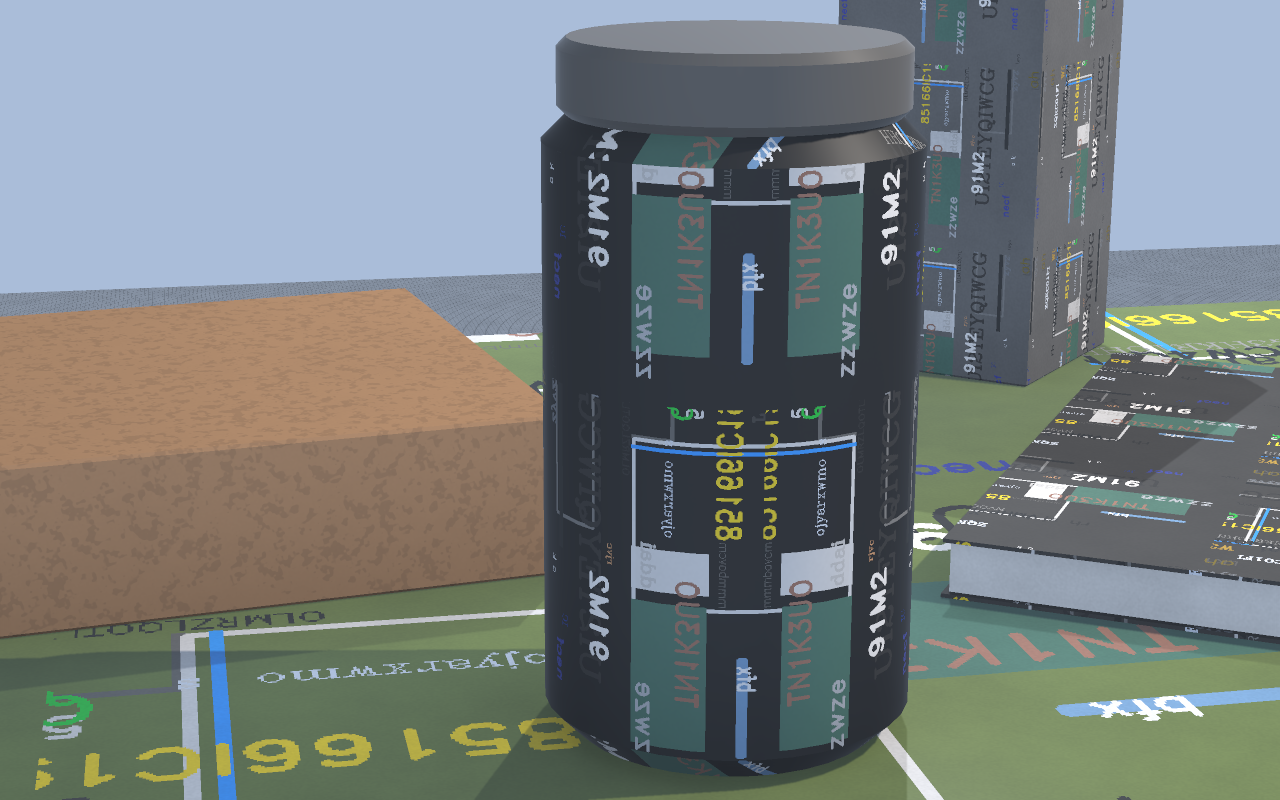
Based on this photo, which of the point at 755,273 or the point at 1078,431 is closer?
the point at 755,273

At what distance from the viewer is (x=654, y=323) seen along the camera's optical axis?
0.41 metres

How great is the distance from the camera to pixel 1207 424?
63.7 cm

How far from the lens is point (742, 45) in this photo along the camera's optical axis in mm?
418

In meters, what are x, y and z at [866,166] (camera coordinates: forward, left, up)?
(0.412, -0.041, 0.043)

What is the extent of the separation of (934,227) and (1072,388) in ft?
0.23

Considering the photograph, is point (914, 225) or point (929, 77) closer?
point (914, 225)

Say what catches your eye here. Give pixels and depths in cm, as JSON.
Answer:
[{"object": "jar", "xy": [730, 389], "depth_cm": 41.5}]

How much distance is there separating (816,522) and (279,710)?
126mm

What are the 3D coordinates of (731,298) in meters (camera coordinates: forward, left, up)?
(0.410, -0.017, 0.019)

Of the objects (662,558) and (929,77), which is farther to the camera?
(929,77)

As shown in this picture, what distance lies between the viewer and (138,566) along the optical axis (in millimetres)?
519

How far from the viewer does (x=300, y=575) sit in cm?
53.3

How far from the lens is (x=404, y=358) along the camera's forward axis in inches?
23.69

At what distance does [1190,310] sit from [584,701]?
0.47 m

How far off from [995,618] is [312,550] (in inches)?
6.37

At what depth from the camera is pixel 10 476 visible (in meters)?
0.50

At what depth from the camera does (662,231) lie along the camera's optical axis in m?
0.41
